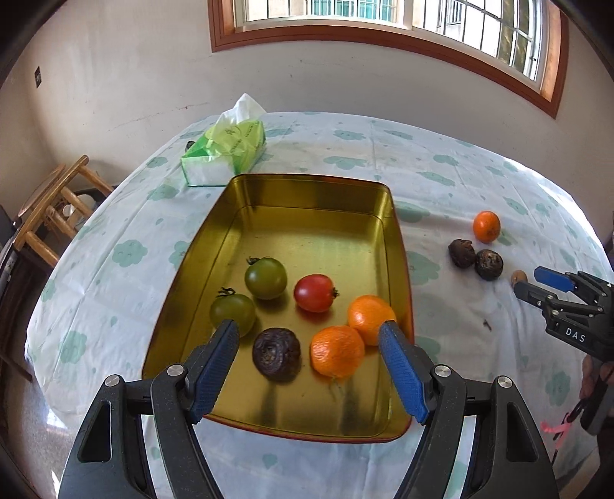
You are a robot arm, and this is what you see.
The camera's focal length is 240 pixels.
what depth is the surface at (244, 356) at
Give it in inches.

6.9 inches

What's the depth of the surface at (167, 138) in this frame in inches?

38.4 inches

How far would I have to move to get from the surface at (230, 253) to the surface at (457, 277) in a straight line in inches?

9.7 inches

I'd like to know the distance between the surface at (244, 356) and the surface at (327, 273). Give it in inches.

4.3 inches

Could you check if the surface at (212, 281) is closer to the camera than 10 inches? Yes or no?

Yes

